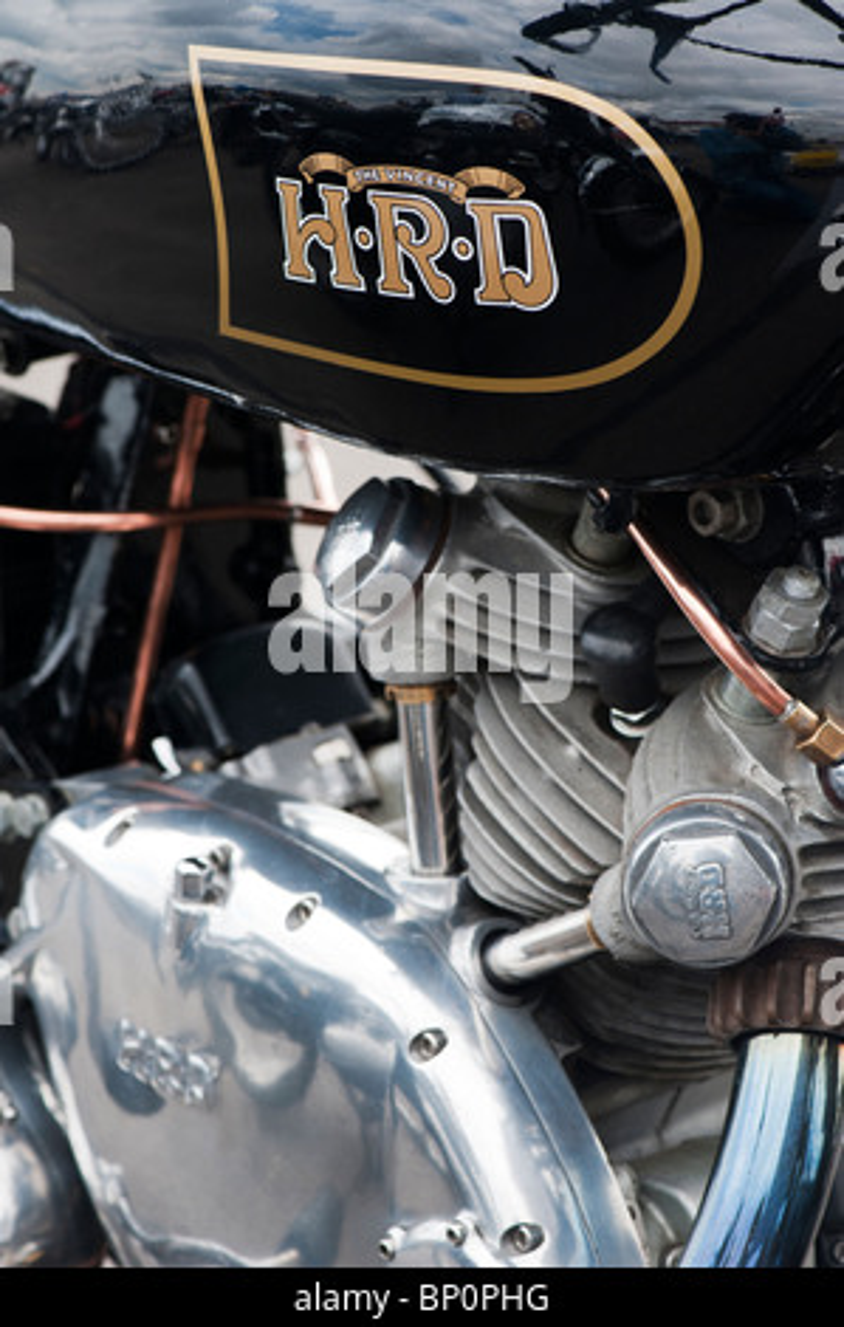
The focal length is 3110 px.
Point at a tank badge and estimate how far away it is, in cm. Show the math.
Location: (438, 221)
Edge pixels: (207, 165), (698, 283)
Size in pixels = √((698 - 207)² + (283 - 165)²) = 505 px
Real size ≈ 14.7 cm
Distance = focal length × real size / size in pixels = 3110 × 14.7 / 505 = 90.5 cm
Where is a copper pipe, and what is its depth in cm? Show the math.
Location: (165, 568)
Edge pixels: (128, 758), (199, 396)
Size in pixels = √((199 - 128)² + (758 - 396)²) = 369 px
Real size ≈ 14.2 cm
Distance = focal length × real size / size in pixels = 3110 × 14.2 / 369 = 119.7 cm
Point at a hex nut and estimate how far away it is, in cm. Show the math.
Location: (707, 885)
Edge pixels: (622, 896), (791, 871)
Size in pixels = √((791 - 622)² + (896 - 871)²) = 171 px
Real size ≈ 5.1 cm
Distance = focal length × real size / size in pixels = 3110 × 5.1 / 171 = 92.8 cm
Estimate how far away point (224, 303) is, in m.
0.96
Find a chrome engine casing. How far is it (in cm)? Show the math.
Location: (294, 1043)
Edge pixels: (35, 856), (639, 1263)
Size in pixels = √((639 - 35)² + (1263 - 856)²) = 728 px
Real size ≈ 25.2 cm
Distance = focal length × real size / size in pixels = 3110 × 25.2 / 728 = 107.7 cm
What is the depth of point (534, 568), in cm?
99.3
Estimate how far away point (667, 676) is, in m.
1.01
